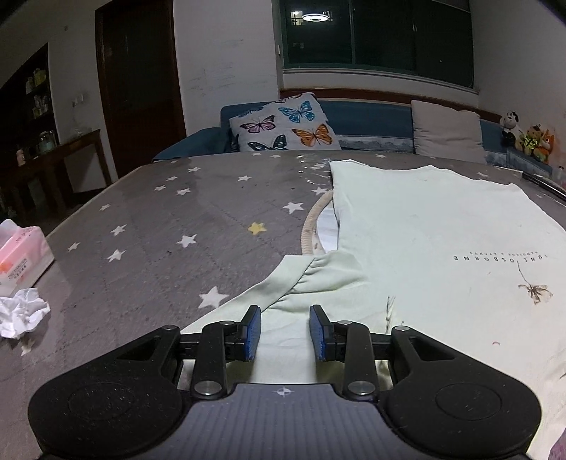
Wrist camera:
the spot at pixel <345, 108> ↔ the spot at pixel <402, 315> distance (metres):
1.80
the spot at pixel <145, 328> range from camera (metres):
0.17
the spot at pixel <402, 315> depth from viewpoint (metres):
0.17
the spot at pixel <174, 124> to the spot at pixel <497, 162> straight line (metres):
2.72
